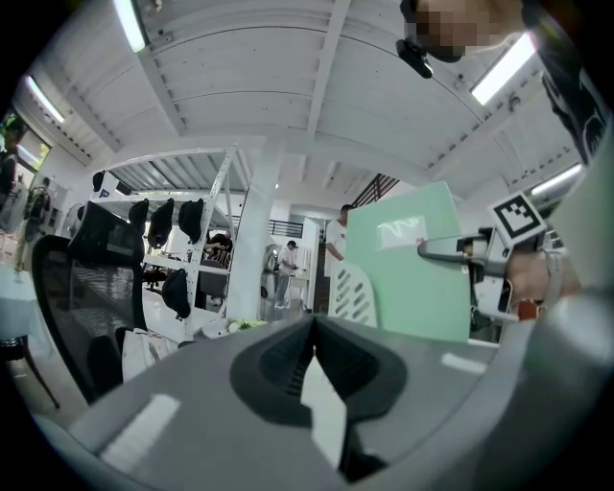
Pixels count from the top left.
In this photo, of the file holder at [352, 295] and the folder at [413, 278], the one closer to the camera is the folder.
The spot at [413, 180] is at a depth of 1.90 meters.
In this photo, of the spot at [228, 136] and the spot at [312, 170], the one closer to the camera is the spot at [228, 136].
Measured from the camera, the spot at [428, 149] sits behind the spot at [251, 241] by 0.32 meters.
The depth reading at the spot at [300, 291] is 3.68 meters.
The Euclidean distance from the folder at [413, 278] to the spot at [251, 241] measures 1.19 meters.
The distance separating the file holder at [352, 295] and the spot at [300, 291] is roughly 3.60 meters.
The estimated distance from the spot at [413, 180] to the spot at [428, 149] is 0.54 meters.
